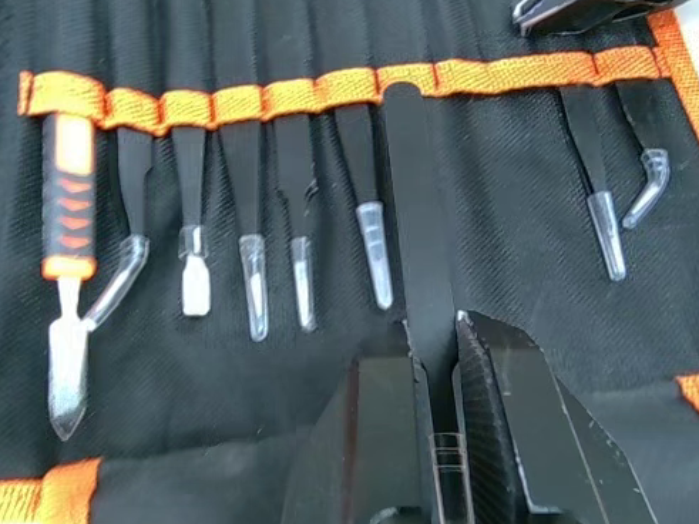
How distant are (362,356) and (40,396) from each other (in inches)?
3.37

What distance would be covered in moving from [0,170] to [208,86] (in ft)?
0.180

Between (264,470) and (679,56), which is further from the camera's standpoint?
(679,56)

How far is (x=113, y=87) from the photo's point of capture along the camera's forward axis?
152mm

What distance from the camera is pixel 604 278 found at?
13.8cm

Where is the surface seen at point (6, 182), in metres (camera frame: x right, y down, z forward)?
(-0.080, -0.018, 0.136)

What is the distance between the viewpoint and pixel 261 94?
0.154 m

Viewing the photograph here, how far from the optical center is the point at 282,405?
0.436 ft

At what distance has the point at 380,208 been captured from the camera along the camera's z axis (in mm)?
141

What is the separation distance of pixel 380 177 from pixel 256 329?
0.162ft

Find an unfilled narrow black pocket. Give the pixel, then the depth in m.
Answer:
(405, 10), 0.162 m

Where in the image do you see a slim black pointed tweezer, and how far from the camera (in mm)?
(419, 210), 117 mm

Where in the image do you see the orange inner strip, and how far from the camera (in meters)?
[346,86], 0.154 meters

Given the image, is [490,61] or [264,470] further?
[490,61]

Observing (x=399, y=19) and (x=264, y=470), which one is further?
(x=399, y=19)

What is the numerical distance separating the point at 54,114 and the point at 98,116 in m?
0.010

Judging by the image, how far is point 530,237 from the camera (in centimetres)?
14.3

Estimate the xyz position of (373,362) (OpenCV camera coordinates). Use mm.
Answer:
(3, 13, 74)

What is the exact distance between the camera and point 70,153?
141 mm

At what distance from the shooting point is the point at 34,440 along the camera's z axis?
123mm
